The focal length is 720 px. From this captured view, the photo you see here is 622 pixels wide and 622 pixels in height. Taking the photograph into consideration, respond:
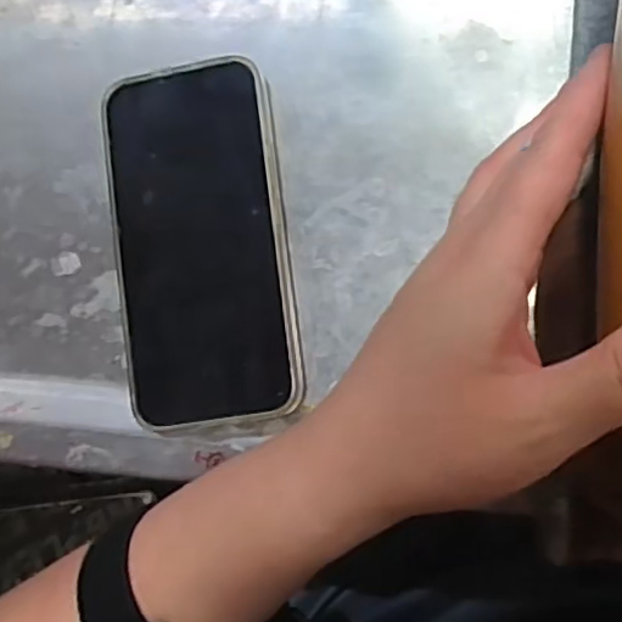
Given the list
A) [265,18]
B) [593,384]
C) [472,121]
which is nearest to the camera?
[593,384]

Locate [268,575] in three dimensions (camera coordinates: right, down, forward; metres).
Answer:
(-0.012, 0.078, 0.214)

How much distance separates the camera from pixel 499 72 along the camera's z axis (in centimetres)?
30.4

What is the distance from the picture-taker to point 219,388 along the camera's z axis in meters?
0.31

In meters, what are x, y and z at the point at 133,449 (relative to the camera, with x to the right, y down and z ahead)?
(-0.077, 0.061, 0.328)

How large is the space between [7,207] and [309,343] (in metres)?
0.16

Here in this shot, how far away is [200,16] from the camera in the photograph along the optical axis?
1.126 ft

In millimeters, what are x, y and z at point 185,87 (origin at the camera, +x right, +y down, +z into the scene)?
(-54, -100, 336)

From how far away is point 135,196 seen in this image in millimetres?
334

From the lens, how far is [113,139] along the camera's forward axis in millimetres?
341

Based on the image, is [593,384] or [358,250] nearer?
[593,384]

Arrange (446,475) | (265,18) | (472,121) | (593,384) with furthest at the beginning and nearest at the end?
(265,18)
(472,121)
(446,475)
(593,384)

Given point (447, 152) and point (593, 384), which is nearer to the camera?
point (593, 384)

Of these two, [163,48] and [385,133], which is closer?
[385,133]

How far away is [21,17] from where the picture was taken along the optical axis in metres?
0.38

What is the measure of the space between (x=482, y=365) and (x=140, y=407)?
0.18 m

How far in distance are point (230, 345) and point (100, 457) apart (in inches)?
3.18

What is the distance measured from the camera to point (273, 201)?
0.32 metres

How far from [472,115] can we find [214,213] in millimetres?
119

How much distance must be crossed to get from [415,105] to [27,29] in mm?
196

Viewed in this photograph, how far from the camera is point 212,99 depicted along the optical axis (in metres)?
0.33

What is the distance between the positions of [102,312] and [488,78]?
0.20 meters

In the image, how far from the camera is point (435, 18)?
12.46 inches
